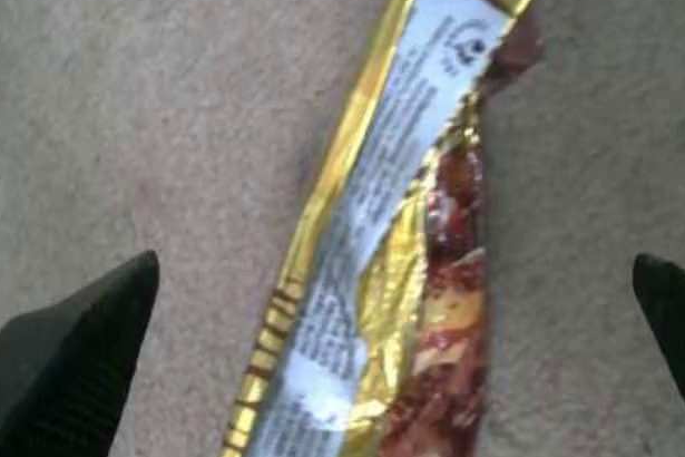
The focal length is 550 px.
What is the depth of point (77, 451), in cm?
9.0
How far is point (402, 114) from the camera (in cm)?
16.2
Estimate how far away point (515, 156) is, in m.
0.175
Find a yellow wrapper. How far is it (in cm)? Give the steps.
Position in the image: (371, 326)
Edge pixels: (293, 233), (487, 296)
Span in pixels = √((487 − 293)² + (296 − 233)²) = 204 px
Physical span ≈ 6.2 cm
Depth = focal length × physical span / span in pixels = 550 × 6.2 / 204 = 16.7 cm
